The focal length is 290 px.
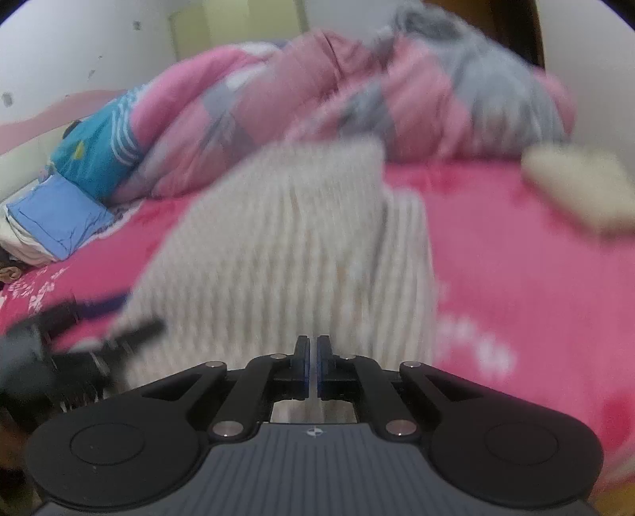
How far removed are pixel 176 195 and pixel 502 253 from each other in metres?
0.696

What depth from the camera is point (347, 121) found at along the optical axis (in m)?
0.524

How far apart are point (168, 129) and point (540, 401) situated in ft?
2.760

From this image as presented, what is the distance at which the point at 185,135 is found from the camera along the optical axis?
0.613m

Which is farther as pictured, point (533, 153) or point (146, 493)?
point (533, 153)

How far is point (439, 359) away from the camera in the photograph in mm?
188

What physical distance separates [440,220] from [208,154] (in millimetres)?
510

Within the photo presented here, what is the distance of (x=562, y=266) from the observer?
0.238 metres

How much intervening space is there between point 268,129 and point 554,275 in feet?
1.972

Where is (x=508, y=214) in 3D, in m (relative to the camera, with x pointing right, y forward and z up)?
(0.273, 0.348, 0.081)

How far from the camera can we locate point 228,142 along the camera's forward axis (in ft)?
1.960

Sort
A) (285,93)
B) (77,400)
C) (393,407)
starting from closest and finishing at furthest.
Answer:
(393,407)
(77,400)
(285,93)

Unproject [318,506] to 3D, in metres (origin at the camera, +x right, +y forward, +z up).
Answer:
(0.001, 0.036, -0.037)

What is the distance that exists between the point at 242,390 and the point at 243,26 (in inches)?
97.38

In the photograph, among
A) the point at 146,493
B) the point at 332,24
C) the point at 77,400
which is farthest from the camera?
the point at 332,24

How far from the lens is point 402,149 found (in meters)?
0.533

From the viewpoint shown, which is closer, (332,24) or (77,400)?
(77,400)

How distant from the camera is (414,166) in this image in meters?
0.547

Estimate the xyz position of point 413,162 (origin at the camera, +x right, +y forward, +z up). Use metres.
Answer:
(0.199, 0.551, 0.221)

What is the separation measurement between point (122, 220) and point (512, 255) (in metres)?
0.815

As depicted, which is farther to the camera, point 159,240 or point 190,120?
point 190,120

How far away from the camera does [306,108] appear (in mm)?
610

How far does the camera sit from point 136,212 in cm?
66.6
